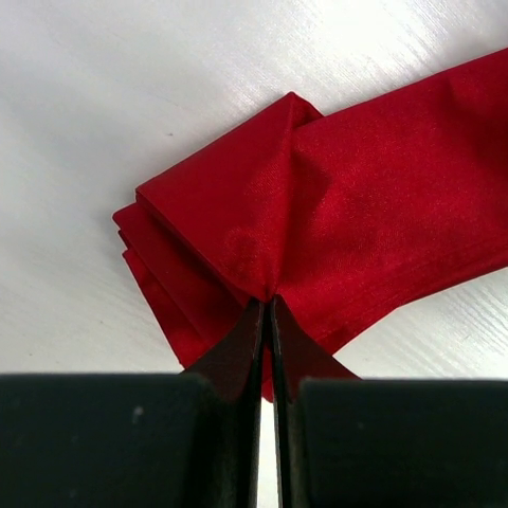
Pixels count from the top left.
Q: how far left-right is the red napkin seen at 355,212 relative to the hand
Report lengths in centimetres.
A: right 3.5
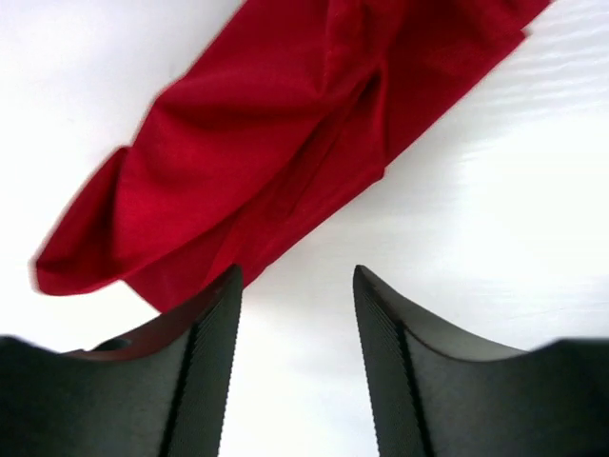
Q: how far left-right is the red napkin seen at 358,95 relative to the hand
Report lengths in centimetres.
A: right 2.5
